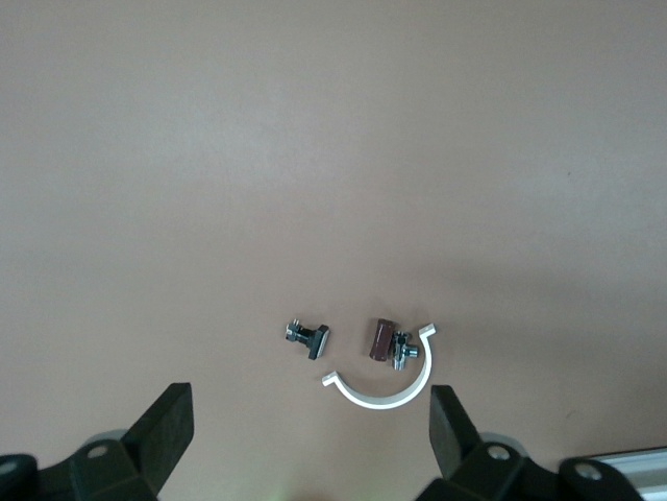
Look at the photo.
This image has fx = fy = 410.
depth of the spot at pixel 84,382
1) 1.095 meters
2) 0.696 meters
2)
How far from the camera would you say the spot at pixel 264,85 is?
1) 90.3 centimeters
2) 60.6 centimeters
2)
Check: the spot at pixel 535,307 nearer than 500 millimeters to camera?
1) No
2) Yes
1)
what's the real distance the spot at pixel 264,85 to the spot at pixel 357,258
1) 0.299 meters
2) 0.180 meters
1)
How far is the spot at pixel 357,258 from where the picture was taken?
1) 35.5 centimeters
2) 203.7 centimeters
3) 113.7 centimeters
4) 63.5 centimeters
4)
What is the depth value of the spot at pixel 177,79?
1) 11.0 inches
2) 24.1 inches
2)
